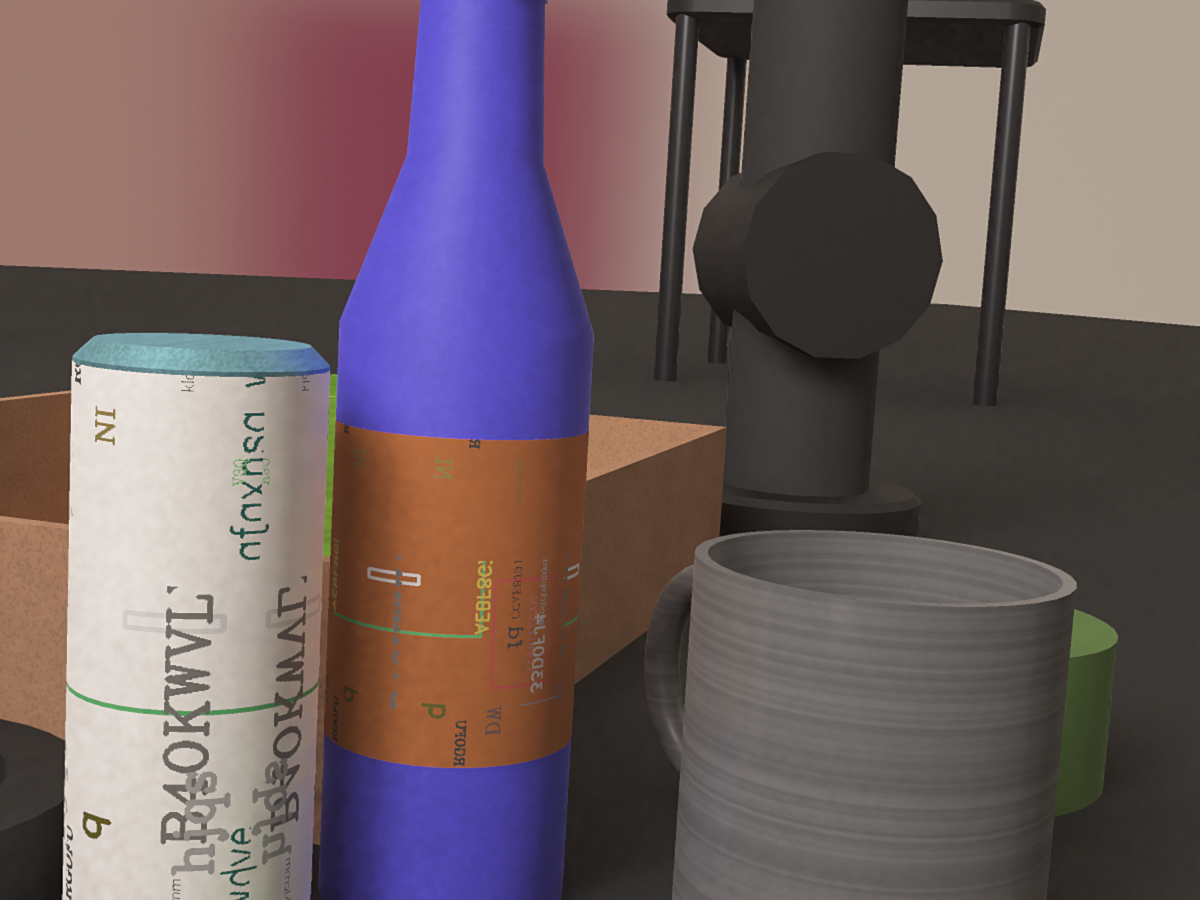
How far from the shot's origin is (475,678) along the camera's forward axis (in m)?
0.368

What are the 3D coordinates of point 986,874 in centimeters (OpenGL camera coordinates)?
(8.3, -9.2, -35.2)

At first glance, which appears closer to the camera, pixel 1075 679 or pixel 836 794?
pixel 836 794

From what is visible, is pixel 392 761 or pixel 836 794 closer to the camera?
pixel 836 794

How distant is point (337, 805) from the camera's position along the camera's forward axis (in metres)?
0.382

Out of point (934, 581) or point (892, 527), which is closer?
point (934, 581)

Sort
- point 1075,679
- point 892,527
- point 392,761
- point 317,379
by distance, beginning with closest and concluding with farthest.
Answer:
1. point 317,379
2. point 392,761
3. point 1075,679
4. point 892,527

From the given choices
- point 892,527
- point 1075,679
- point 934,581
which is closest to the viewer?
point 934,581

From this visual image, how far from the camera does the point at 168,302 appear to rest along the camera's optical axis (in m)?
3.159

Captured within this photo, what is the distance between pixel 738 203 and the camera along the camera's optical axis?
33.52 inches

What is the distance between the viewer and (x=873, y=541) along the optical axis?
0.424m

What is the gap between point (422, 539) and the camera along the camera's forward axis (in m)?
0.363

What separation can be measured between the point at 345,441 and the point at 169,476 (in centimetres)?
5.8

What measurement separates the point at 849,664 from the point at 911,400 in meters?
1.594

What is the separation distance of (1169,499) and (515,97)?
930 millimetres

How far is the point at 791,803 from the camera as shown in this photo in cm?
35.2

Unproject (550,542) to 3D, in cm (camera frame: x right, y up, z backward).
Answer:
(-1.1, -2.1, -37.3)

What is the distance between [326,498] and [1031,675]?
282mm

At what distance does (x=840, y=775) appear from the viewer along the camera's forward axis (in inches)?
13.65

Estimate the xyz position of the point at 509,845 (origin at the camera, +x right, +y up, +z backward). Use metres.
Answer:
(-0.021, -0.091, -0.377)

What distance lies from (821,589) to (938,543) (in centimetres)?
3.2

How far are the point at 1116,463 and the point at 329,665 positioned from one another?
3.687 ft

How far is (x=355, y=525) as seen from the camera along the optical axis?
1.219 feet
